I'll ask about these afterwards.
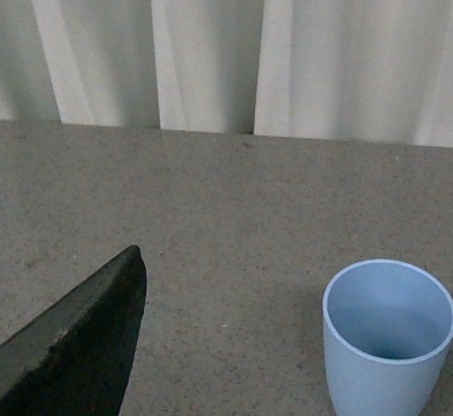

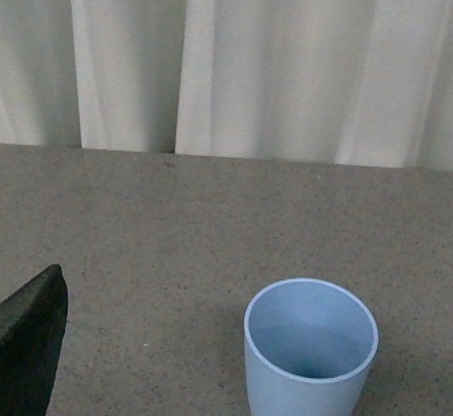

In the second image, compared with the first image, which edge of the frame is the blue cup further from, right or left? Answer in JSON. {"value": "right"}
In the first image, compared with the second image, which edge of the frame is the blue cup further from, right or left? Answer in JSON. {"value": "left"}
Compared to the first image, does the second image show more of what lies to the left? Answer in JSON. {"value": "no"}
